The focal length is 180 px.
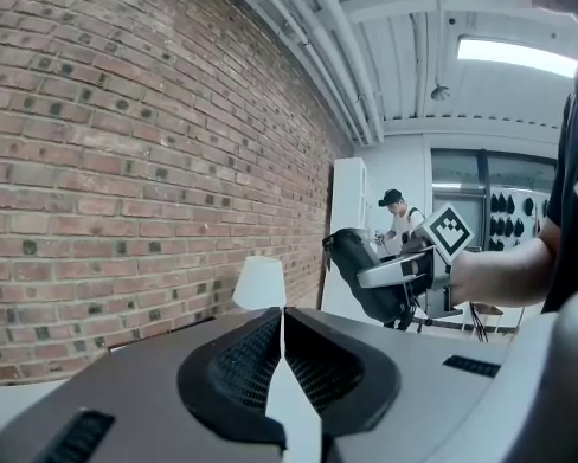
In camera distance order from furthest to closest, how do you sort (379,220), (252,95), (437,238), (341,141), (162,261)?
(379,220)
(341,141)
(252,95)
(162,261)
(437,238)

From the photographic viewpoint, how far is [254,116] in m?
0.791

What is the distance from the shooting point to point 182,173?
0.543 m

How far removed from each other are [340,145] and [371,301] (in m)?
2.194

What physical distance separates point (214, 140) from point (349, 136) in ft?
7.973

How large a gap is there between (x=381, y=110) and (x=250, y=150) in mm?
2431

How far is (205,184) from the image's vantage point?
628 mm

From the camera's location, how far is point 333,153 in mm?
1817

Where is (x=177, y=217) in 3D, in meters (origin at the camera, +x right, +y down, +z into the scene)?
(-0.384, -0.044, 0.549)

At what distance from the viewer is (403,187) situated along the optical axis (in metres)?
2.296

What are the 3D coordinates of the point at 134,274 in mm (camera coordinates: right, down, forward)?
(-471, 141, 439)

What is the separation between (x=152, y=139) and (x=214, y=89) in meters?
0.360

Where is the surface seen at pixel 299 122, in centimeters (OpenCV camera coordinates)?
(8.1, -79.1, 116.6)

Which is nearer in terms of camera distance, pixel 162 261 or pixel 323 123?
pixel 162 261

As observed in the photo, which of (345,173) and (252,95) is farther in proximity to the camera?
(345,173)

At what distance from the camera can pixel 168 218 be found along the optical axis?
1.720ft

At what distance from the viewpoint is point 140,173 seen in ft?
1.385

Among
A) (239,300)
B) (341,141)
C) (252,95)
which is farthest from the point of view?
(341,141)

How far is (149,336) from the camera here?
1.567ft

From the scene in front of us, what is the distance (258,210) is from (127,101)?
715 millimetres

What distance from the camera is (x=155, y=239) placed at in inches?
19.37

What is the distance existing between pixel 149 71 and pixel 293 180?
956 mm

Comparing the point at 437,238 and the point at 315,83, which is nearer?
the point at 437,238
